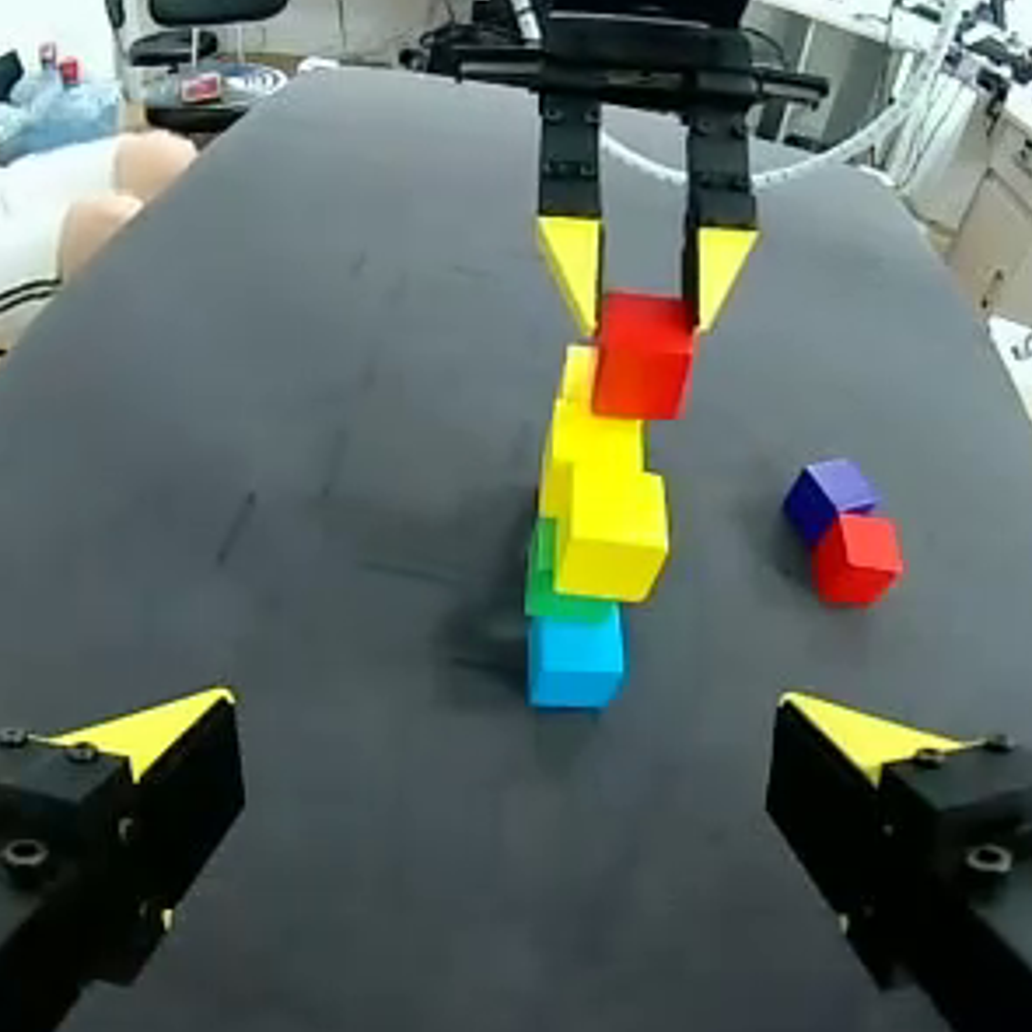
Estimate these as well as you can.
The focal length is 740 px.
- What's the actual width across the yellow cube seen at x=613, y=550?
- 3.2 centimetres.
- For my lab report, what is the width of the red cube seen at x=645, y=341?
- 3.0 centimetres.
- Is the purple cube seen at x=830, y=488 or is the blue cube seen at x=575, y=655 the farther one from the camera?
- The purple cube.
